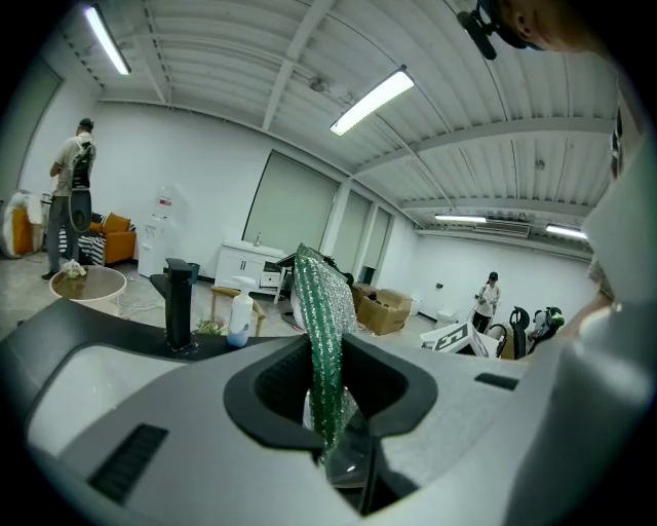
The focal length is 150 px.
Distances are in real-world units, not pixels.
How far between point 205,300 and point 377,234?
3.89m

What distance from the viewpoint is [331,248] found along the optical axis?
3.23m

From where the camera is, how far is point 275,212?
2660mm

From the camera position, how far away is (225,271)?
75.68 inches

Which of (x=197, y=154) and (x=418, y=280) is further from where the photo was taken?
(x=418, y=280)

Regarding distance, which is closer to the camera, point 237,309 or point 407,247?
point 237,309

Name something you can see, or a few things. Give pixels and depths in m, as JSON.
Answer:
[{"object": "cloth", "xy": [323, 349], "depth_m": 0.089}]

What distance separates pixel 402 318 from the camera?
2.56 meters

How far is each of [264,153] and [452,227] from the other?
4.96 metres

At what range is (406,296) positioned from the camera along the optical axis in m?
2.60

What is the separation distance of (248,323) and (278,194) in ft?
9.02

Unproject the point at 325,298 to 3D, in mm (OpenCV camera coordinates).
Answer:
(0, 25, 100)

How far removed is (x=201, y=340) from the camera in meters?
0.28

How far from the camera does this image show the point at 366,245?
3672 mm

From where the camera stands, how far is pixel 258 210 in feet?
8.20

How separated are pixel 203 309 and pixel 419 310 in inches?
201.19

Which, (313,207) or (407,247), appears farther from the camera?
(407,247)

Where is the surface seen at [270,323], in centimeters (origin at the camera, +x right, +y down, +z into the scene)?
(-68.7, 77.1, 178.3)
